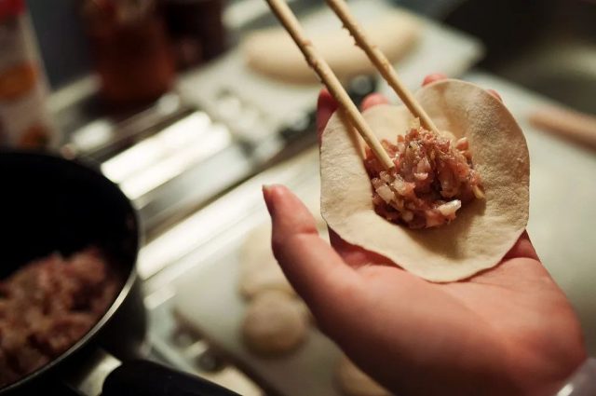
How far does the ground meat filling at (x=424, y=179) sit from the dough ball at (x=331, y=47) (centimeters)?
roughly 35.6 cm
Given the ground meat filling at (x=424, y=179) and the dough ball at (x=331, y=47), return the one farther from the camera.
the dough ball
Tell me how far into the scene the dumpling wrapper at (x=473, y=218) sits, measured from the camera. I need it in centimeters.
roughly 49.3 cm
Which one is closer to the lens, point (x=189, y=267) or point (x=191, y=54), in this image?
point (x=189, y=267)
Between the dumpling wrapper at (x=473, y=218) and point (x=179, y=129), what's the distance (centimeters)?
roughly 38.0 cm
